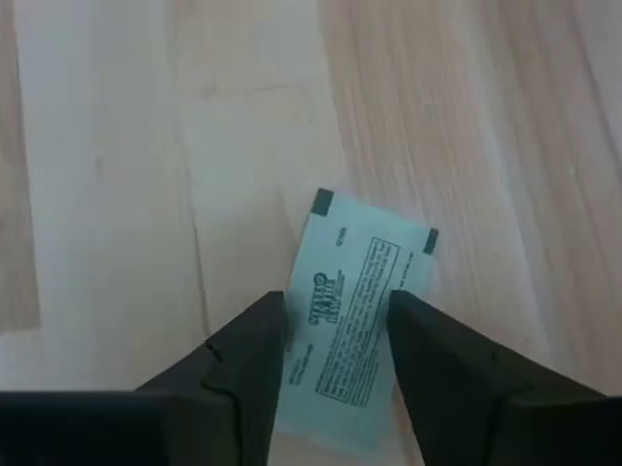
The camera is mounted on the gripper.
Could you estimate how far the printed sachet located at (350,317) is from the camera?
About 9.3 cm
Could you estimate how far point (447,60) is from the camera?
About 10.2 cm
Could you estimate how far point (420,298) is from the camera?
About 9.5 cm
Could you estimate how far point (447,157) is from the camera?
About 10.0 cm
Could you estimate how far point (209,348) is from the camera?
About 7.2 cm
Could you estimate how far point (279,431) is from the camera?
About 9.0 cm
